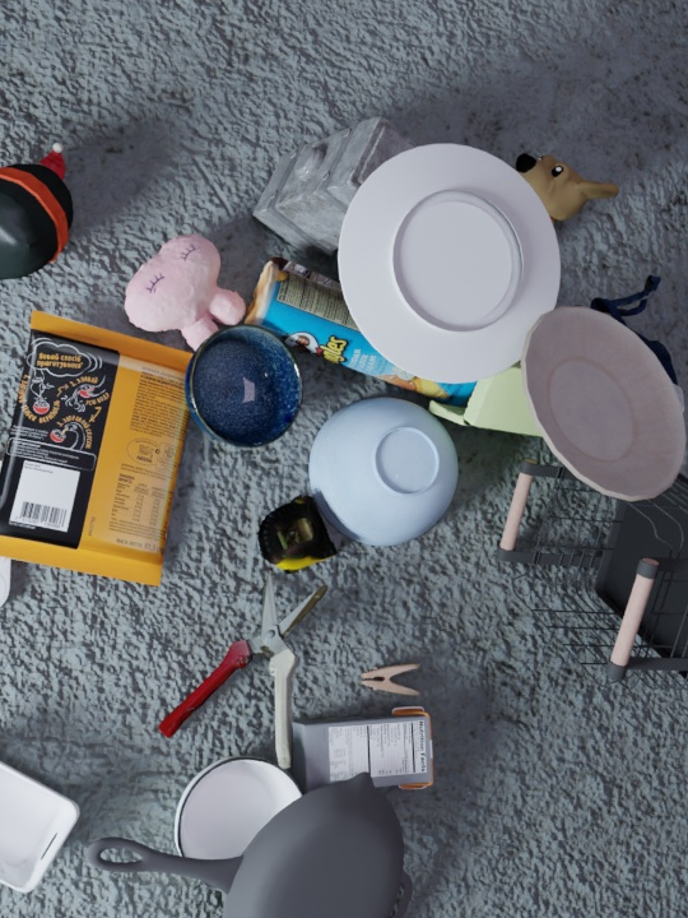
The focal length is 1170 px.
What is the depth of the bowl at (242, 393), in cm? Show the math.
Opposite edges: (242, 324), (242, 447)
Real size across the view ≈ 11.4 cm
Size in pixels = 447 - 324 = 123 px
Depth = focal length * real size / size in pixels = 1170 * 11.4 / 123 = 108.4 cm
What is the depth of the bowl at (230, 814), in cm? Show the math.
Opposite edges: (180, 853), (272, 763)
Real size across the view ≈ 11.4 cm
Size in pixels = sqrt((272 - 180)^2 + (853 - 763)^2) = 129 px
Depth = focal length * real size / size in pixels = 1170 * 11.4 / 129 = 103.4 cm
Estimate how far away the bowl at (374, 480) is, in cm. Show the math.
Opposite edges: (308, 471), (459, 471)
Real size across the view ≈ 14.5 cm
Size in pixels = 459 - 308 = 151 px
Depth = focal length * real size / size in pixels = 1170 * 14.5 / 151 = 112.4 cm
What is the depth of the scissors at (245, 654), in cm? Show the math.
Opposite edges: (326, 585), (279, 767)
Real size across the view ≈ 16.7 cm
Size in pixels = sqrt((326 - 279)^2 + (767 - 585)^2) = 188 px
Depth = focal length * real size / size in pixels = 1170 * 16.7 / 188 = 103.9 cm
